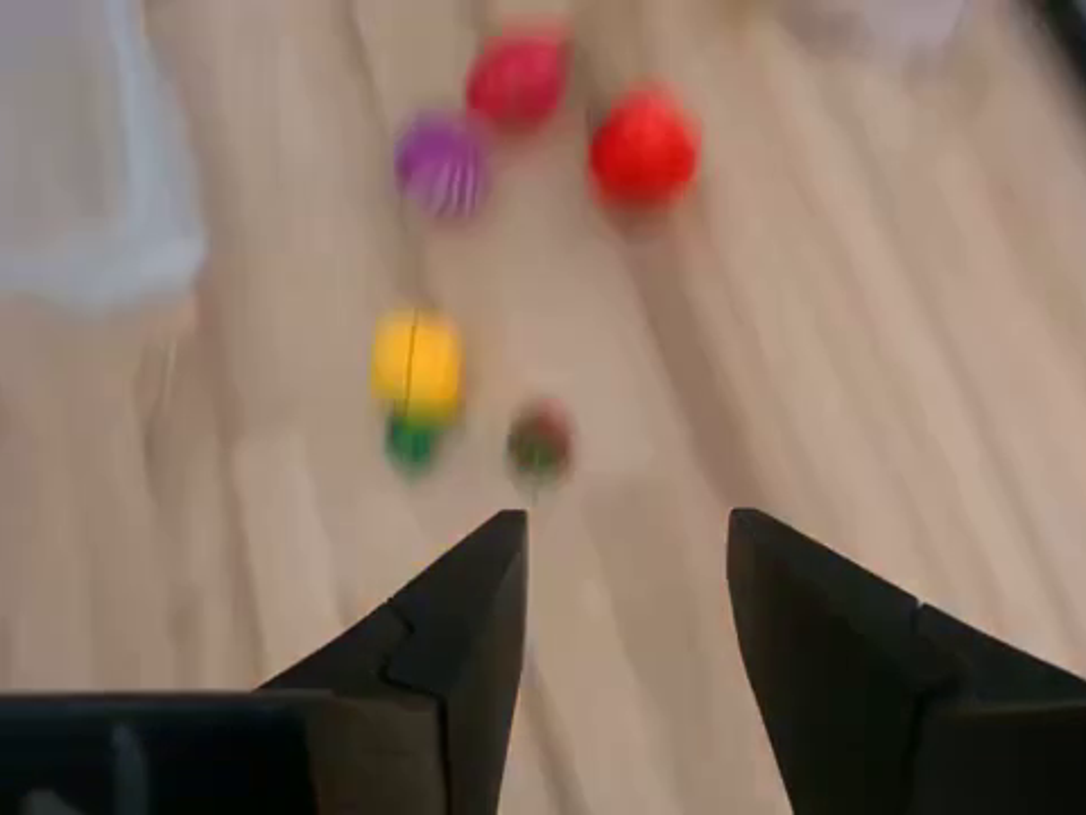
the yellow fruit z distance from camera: 37.3 centimeters
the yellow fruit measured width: 4.3 centimeters
